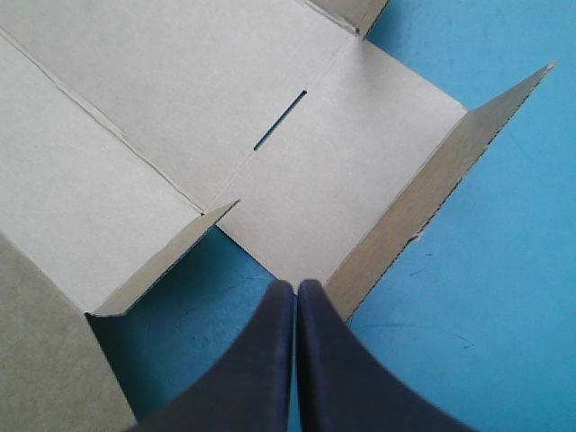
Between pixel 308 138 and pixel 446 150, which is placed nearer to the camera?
pixel 446 150

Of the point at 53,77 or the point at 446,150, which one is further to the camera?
the point at 53,77

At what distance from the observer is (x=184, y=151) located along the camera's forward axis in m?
0.334

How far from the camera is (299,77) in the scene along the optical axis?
33.9cm

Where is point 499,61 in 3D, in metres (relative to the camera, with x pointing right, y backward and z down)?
(0.157, -0.333, -0.099)

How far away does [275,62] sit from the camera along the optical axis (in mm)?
342

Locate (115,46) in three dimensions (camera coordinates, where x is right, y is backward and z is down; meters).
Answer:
(-0.135, -0.352, -0.117)

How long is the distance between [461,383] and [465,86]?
0.208 metres

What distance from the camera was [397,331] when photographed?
30.2cm

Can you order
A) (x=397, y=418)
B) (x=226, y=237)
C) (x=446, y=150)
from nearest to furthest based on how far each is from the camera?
(x=397, y=418)
(x=446, y=150)
(x=226, y=237)

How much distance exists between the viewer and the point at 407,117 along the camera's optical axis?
1.078ft

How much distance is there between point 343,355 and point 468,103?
0.957 feet

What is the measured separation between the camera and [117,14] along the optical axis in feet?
1.171

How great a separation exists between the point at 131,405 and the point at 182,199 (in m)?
0.143

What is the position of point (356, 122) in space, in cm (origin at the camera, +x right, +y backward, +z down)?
(5.2, -33.0, -5.3)

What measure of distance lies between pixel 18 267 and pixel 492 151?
33.2cm

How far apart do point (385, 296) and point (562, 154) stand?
0.162m

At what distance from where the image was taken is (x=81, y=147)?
13.01 inches

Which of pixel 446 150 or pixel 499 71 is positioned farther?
pixel 499 71

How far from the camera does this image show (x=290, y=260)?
314 millimetres

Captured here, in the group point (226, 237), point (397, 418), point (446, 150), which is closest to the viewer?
point (397, 418)

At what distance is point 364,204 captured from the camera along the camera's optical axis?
319 mm

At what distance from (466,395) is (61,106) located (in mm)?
353
